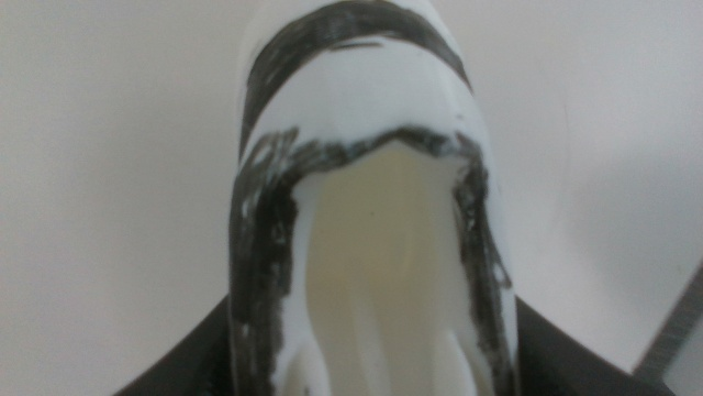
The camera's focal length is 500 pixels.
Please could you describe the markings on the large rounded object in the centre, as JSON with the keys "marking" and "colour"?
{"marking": "uneven, hand-drawn-looking bands", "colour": "black"}
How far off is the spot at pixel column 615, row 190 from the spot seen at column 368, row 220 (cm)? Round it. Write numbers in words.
fifteen centimetres
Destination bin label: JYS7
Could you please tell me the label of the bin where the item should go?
The item should go in the bin labelled JYS7.
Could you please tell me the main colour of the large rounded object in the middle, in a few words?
Mostly white
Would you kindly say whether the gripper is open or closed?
It isn't clear from this photo whether the gripper is open or closed.
